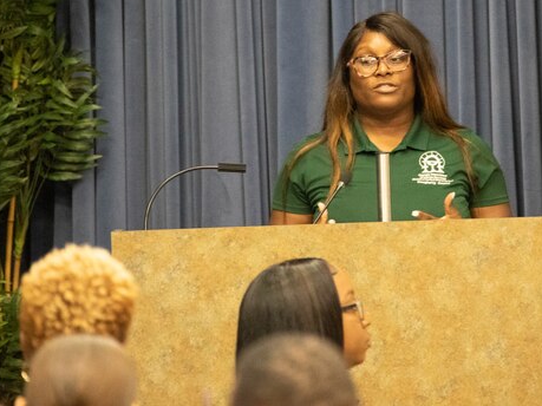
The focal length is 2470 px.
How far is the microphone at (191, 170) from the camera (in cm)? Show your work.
Edge pixels: (143, 224), (245, 164)
Actual size across the view ~ 40.5 cm
Size in the image = sqrt((245 - 143)**2 + (224 - 164)**2) = 118 px
Depth = focal length * actual size / size in the image = 2470 * 40.5 / 118 = 847.8 cm
